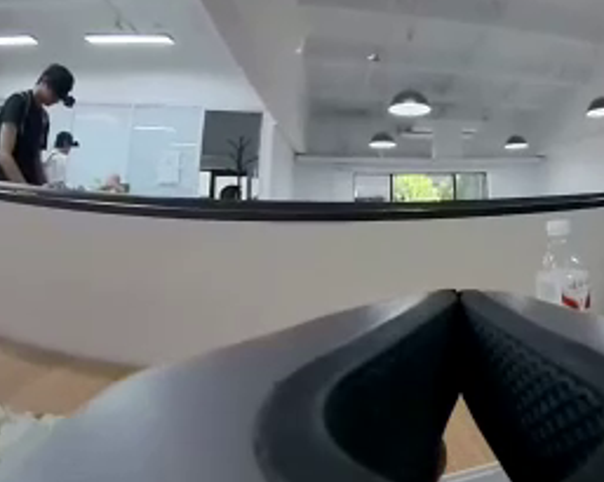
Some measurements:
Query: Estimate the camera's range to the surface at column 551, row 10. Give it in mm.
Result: Its depth is about 2986 mm.
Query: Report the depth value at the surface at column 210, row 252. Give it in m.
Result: Approximately 0.579 m.
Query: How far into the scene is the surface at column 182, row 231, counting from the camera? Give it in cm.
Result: Depth: 57.9 cm.
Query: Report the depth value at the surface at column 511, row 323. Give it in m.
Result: Estimated at 0.084 m.
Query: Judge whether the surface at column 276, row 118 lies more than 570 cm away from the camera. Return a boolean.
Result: false
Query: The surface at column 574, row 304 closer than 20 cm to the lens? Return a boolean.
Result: false
